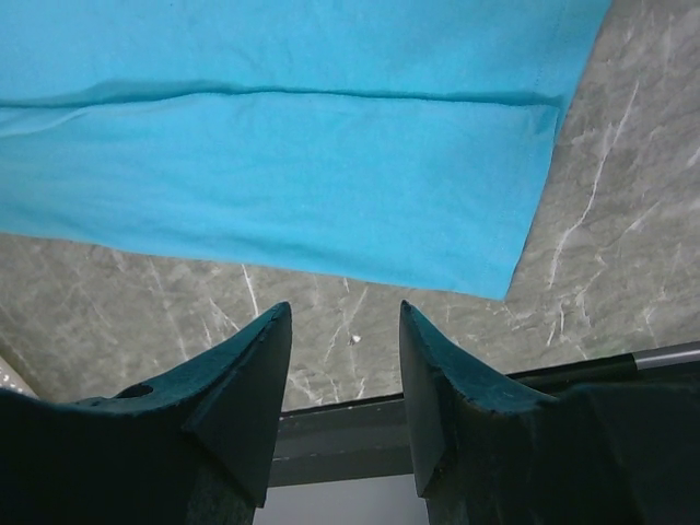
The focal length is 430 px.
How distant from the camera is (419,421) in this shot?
3.97 inches

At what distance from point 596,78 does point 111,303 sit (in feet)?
1.281

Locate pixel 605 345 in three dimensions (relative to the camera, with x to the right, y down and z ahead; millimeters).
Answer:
(179, 62, 310)

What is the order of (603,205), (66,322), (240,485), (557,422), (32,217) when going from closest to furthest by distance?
(557,422), (240,485), (603,205), (32,217), (66,322)

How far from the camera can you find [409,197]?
0.263m

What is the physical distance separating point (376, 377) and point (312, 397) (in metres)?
0.072

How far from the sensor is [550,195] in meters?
0.252

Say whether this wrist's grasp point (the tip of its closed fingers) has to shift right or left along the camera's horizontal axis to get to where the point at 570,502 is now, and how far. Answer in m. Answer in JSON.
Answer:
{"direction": "right", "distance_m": 0.023}

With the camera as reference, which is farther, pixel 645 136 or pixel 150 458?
pixel 645 136

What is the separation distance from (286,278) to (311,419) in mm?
175

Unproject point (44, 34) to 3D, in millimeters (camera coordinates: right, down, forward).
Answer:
(-176, -126, 239)

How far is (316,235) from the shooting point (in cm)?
29.1

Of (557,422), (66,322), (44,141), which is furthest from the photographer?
(66,322)

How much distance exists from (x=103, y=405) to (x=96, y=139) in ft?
0.866

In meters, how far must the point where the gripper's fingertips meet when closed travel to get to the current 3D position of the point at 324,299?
0.180

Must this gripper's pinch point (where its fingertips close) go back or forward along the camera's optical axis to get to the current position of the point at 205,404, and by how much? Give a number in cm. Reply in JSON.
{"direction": "back", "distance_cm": 7.9}

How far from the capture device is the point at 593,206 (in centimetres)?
25.0

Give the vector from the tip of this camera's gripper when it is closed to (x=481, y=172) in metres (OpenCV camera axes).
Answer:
(0.076, -0.069, 0.096)

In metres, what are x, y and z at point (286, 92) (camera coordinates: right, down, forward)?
(-0.040, -0.093, 0.237)

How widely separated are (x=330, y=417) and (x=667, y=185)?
0.329 meters

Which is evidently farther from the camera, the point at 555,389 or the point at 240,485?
the point at 555,389

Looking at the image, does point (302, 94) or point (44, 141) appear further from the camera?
point (44, 141)

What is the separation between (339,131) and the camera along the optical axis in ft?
0.803

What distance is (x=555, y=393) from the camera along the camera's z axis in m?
0.336

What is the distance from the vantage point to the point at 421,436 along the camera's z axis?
0.097 meters

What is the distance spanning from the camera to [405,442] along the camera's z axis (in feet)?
1.369

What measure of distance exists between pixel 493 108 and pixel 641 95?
0.072m
